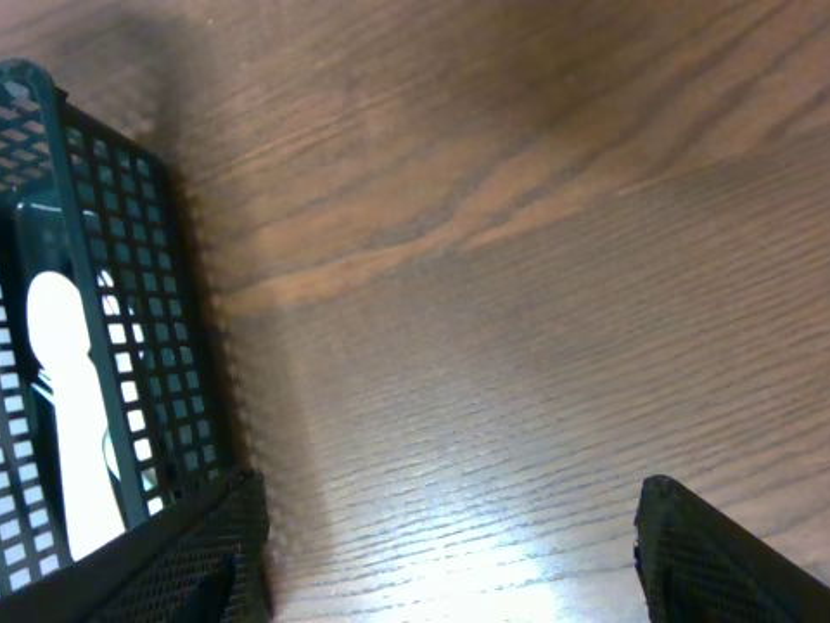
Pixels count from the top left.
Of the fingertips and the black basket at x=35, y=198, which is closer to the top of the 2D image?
the black basket at x=35, y=198
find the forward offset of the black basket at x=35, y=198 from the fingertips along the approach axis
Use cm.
23.4 cm
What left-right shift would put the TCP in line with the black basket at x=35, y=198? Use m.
0.232 m to the left
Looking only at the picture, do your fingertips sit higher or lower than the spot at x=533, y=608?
higher
